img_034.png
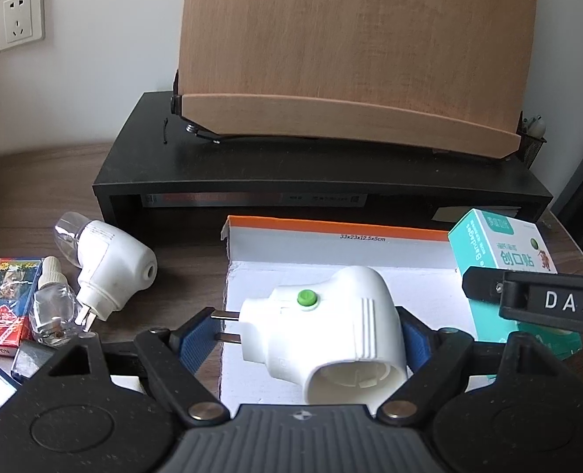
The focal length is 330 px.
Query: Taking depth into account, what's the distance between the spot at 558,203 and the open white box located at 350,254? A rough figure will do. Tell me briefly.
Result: 0.77m
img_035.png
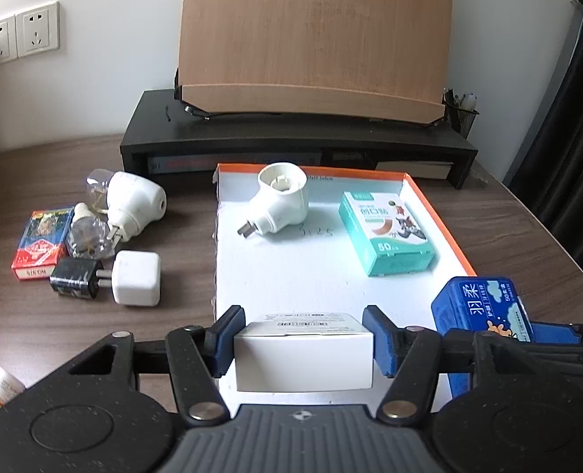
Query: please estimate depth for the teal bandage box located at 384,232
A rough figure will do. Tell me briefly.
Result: 0.31m.
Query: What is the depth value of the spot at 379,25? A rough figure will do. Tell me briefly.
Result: 0.37m or so.
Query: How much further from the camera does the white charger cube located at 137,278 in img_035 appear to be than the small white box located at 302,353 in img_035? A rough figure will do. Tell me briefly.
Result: Estimated 0.12m.
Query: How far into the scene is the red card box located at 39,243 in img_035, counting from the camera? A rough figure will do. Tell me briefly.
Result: 0.26m.
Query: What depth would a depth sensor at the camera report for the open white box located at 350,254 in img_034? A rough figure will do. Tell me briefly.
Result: 0.28m from the camera.
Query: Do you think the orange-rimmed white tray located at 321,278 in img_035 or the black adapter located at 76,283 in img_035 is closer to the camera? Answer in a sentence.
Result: I'd say the black adapter.
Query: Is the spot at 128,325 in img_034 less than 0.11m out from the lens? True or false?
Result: False
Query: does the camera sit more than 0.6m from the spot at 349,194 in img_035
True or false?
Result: False
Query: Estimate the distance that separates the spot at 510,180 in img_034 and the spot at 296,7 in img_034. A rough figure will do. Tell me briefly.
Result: Roughly 0.29m in a straight line.
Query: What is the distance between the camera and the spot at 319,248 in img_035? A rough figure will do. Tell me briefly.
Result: Roughly 0.33m.
